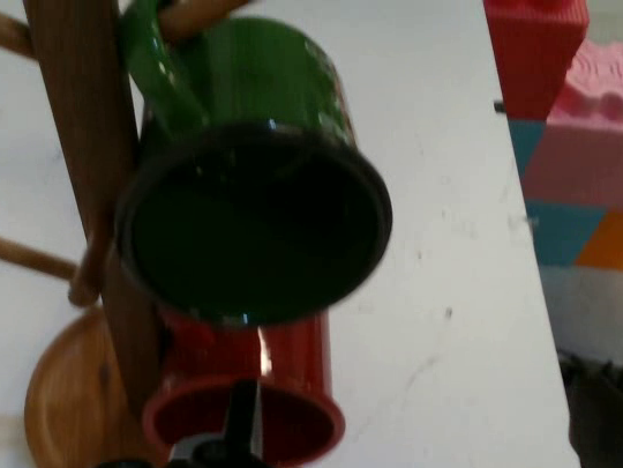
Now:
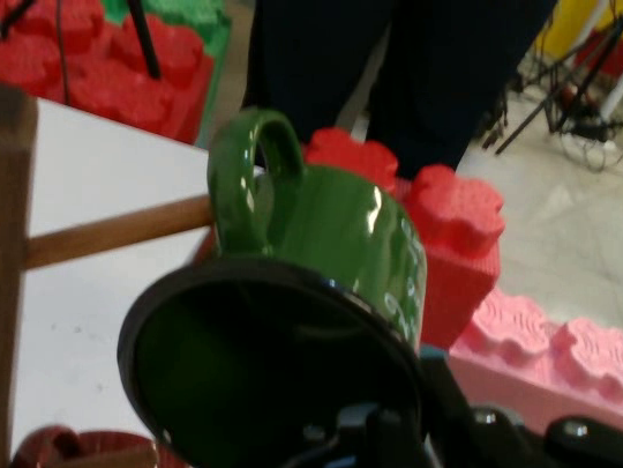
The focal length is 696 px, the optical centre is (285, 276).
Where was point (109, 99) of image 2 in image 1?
out of view
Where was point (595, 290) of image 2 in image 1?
out of view
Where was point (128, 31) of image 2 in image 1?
out of view
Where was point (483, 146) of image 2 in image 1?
out of view
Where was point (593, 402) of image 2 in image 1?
out of view
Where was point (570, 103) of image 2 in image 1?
out of view
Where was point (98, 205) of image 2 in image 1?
hidden
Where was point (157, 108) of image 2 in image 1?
out of view
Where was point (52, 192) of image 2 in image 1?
hidden
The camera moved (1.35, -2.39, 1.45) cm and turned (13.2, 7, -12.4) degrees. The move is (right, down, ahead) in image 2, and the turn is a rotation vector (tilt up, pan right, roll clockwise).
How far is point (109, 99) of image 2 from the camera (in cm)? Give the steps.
Same point in image 1: out of view, so can't triangulate
Depth by eye ≈ 83.6 cm
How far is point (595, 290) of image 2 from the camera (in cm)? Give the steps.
Same point in image 1: out of view, so can't triangulate
Depth by eye ≈ 180.5 cm
